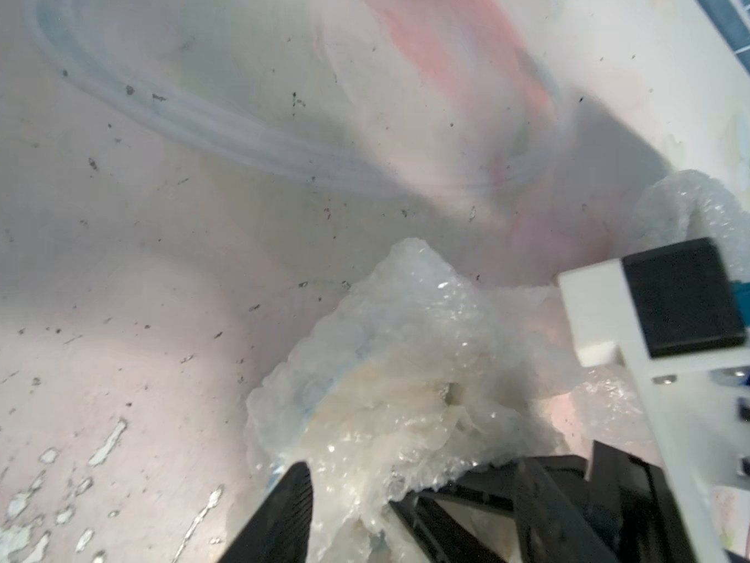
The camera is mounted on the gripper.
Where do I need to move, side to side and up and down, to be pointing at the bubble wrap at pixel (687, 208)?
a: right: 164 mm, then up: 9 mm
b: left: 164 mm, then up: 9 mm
a: right: 164 mm, then up: 9 mm
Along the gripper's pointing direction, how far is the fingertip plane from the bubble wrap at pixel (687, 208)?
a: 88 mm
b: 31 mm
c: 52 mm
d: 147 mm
d: 147 mm
